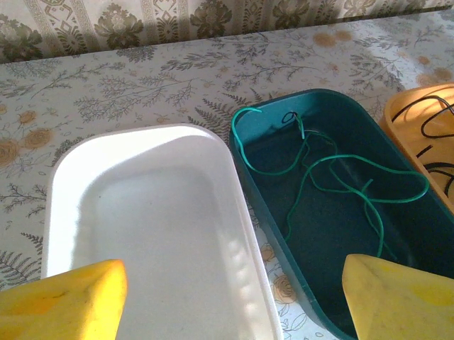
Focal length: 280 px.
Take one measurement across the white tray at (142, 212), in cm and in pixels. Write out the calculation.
Physical size ~ 16.6 cm
Edge pixels: (45, 231), (254, 231)
Apparent size = 254 - 45 = 209 px
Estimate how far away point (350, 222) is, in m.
0.308
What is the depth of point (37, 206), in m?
0.290
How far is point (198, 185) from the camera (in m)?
0.315
